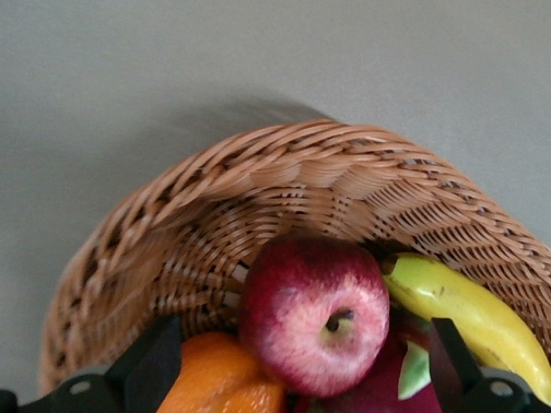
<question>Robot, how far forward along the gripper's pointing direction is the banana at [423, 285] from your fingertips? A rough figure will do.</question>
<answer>It's 0.08 m.</answer>
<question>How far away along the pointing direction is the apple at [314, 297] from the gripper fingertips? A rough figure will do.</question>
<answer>Close to 0.01 m.</answer>
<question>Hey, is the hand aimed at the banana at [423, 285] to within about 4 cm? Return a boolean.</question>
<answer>false</answer>
